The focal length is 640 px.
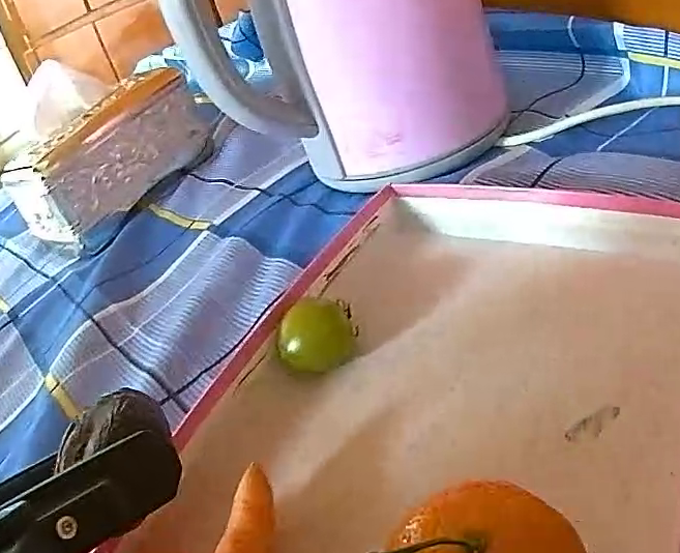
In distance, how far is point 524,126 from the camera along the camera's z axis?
41.5 cm

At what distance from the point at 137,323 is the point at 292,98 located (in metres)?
0.166

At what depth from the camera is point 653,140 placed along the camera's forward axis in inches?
13.62

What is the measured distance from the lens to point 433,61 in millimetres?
363

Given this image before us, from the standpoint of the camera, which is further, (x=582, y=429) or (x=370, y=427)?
(x=370, y=427)

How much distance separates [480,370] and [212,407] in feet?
0.366

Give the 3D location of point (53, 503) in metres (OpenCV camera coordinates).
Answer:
(-0.066, 0.045, 0.125)

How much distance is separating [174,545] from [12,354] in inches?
11.20

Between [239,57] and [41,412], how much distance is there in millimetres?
562

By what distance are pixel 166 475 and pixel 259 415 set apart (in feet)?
0.389

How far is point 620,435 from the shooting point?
205mm

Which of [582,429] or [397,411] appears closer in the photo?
[582,429]

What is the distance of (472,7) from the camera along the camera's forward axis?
370 millimetres

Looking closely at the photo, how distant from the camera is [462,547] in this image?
3.72 inches

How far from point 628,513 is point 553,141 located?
0.879 feet

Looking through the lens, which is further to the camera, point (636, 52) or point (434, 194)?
point (636, 52)

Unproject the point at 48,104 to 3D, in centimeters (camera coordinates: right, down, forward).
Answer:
(-26.3, -16.2, 51.3)

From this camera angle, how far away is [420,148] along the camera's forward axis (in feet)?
1.258

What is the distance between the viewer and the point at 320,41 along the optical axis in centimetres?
35.4

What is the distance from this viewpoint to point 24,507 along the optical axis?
112 millimetres

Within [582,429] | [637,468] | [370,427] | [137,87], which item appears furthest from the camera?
[137,87]

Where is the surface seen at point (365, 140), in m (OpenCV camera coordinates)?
(0.013, -0.084, 0.386)

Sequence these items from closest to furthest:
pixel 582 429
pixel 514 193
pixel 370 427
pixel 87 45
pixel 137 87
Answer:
pixel 582 429 → pixel 370 427 → pixel 514 193 → pixel 137 87 → pixel 87 45
